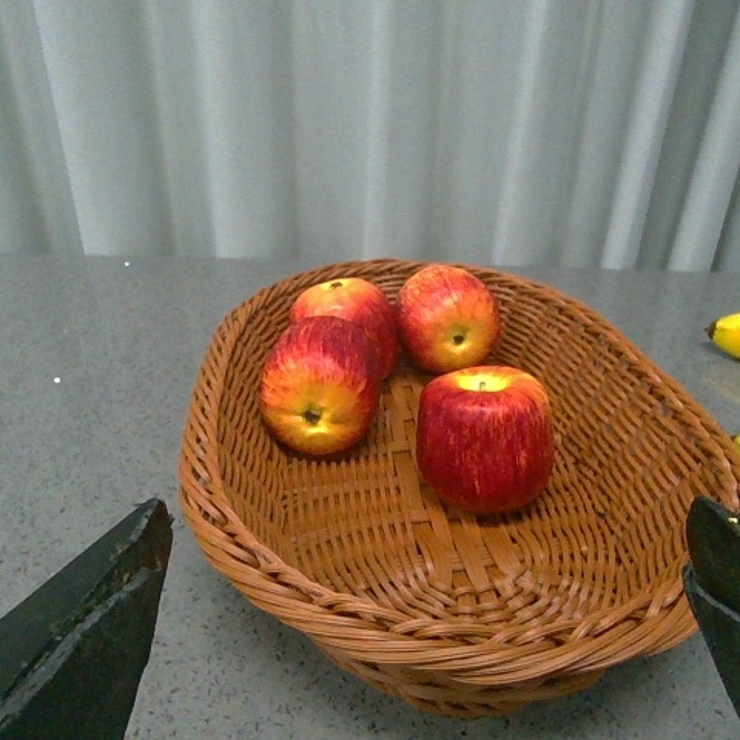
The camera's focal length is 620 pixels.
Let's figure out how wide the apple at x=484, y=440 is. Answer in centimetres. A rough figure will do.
About 6 centimetres
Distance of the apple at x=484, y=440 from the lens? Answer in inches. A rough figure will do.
About 11 inches
